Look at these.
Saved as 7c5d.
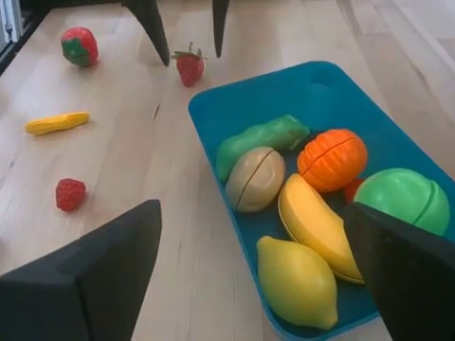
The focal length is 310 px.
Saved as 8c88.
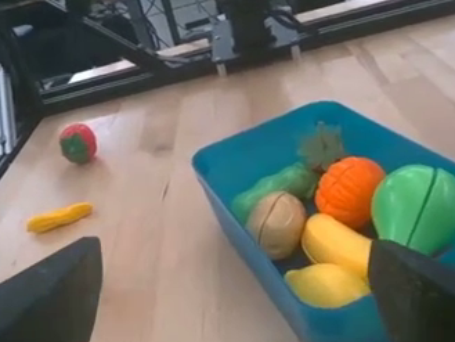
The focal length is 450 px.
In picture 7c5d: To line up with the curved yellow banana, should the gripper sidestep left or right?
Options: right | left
right
